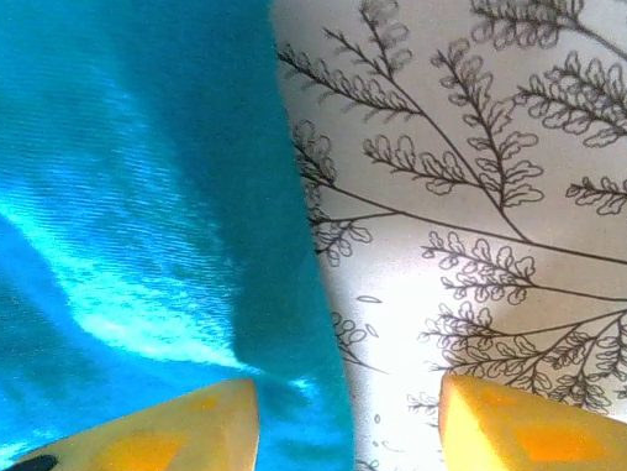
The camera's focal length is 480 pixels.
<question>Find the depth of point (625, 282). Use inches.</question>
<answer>2.8 in or so.</answer>
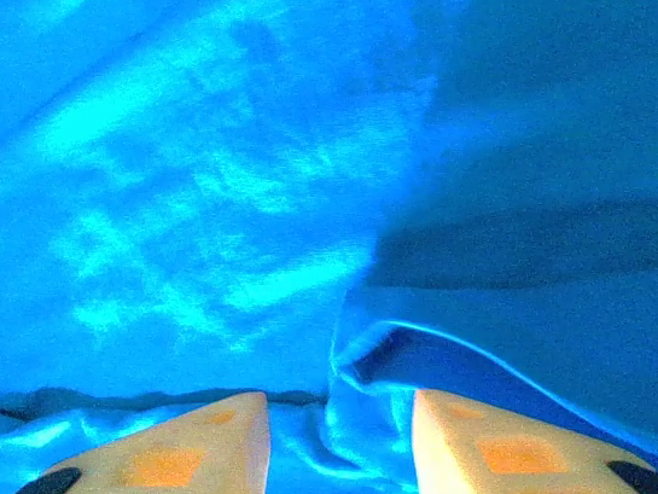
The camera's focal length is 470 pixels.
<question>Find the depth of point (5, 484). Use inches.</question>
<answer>11.4 in or so.</answer>
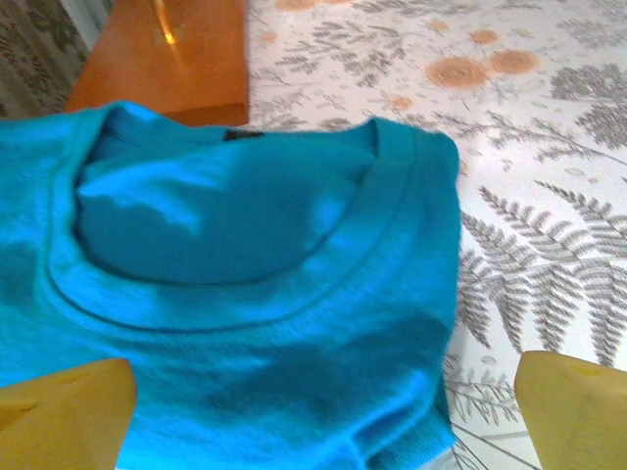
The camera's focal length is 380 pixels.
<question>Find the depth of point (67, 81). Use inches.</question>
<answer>14.6 in or so.</answer>
